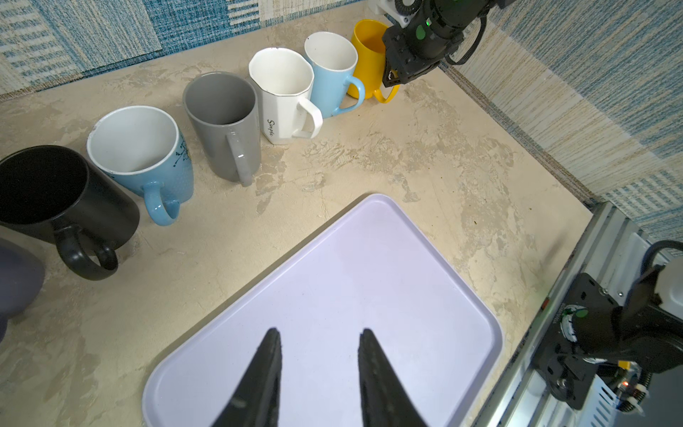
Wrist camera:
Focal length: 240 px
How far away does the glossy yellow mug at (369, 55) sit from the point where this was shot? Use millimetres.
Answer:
388
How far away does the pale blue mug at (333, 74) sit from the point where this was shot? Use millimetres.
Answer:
348
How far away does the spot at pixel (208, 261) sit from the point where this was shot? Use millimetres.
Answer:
310
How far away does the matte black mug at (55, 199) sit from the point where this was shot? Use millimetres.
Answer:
271
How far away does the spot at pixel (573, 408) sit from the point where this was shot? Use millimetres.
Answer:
315
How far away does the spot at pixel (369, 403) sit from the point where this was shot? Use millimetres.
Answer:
70
